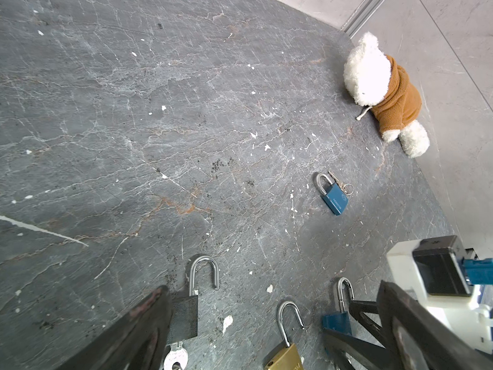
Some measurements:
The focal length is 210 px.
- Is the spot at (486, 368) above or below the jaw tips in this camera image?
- below
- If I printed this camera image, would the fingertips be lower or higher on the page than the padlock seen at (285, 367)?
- higher
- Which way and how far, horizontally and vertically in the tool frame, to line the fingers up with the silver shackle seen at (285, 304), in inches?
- right 0.4 inches and down 4.8 inches
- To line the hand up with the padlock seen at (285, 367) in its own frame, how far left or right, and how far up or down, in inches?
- right 0.3 inches and down 5.7 inches
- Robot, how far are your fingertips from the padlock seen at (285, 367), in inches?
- about 5.9 inches
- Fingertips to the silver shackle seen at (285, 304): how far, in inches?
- about 5.9 inches
